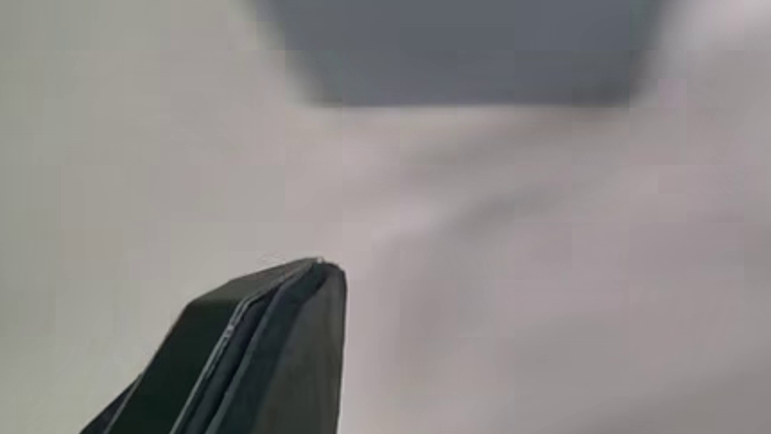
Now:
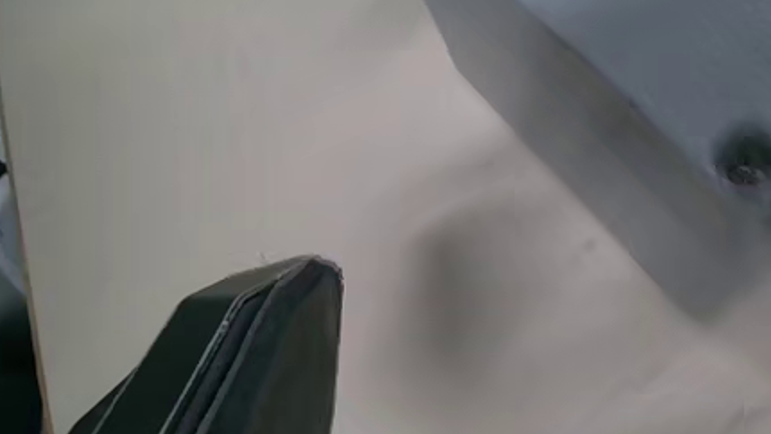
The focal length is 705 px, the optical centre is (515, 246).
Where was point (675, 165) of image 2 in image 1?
moved
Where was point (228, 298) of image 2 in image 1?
on the gripper
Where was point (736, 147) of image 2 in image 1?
moved
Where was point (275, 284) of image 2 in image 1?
on the gripper
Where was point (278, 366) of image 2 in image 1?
on the gripper
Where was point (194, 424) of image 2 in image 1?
on the gripper
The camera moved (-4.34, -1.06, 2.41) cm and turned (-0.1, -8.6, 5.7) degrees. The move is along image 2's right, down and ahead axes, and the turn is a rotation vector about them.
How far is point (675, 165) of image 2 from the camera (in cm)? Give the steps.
Match in image 1: it moved, so can't triangulate
Depth ≈ 8.1 cm
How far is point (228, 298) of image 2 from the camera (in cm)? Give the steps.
Match in image 1: it moves with the camera, so can't triangulate
Depth ≈ 7.3 cm
